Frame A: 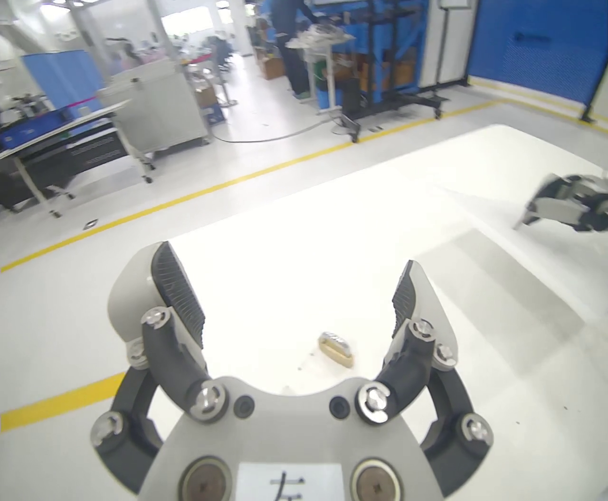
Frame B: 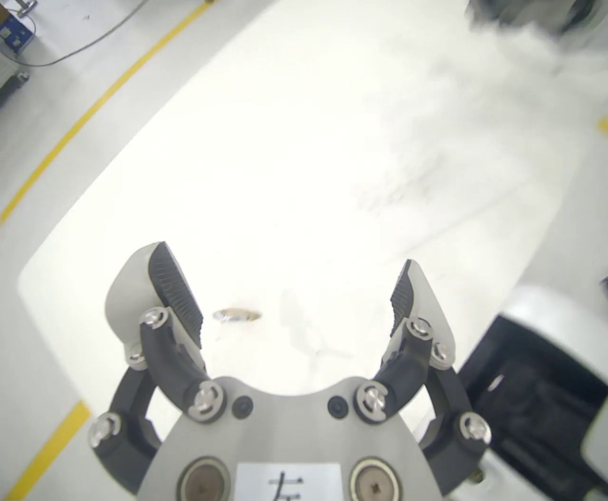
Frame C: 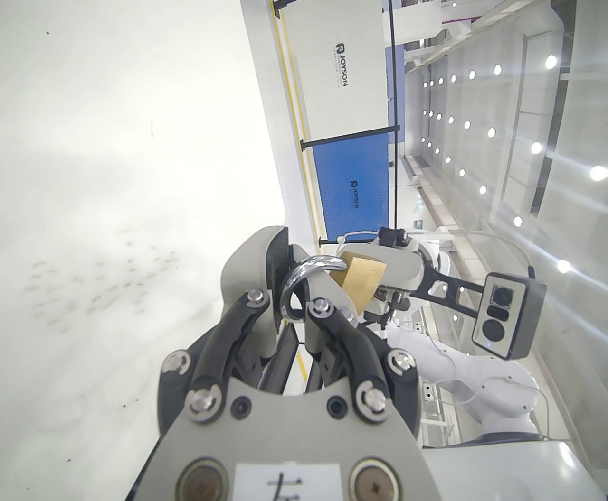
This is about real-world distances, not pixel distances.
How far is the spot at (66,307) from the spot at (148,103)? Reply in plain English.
Straight line: 0.2 meters.
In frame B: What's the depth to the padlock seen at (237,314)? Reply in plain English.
That's 0.3 meters.
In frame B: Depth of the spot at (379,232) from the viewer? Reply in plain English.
Approximately 0.3 meters.
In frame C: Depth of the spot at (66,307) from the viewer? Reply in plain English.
0.2 meters or so.
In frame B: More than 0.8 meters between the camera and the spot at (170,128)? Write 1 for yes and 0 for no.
0
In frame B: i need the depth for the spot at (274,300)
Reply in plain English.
The spot at (274,300) sits about 0.3 meters away.
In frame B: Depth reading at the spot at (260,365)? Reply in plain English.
It's about 0.3 meters away.
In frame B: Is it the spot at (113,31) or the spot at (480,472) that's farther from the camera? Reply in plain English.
The spot at (113,31) is the more distant one.
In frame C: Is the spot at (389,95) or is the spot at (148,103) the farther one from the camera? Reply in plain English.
The spot at (389,95), I'd say.
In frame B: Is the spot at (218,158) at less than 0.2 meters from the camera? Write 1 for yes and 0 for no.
0
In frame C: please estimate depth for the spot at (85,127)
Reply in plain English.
0.2 meters or so.
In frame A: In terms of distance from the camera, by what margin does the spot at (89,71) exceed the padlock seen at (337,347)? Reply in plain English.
I'd say 4.5 meters.
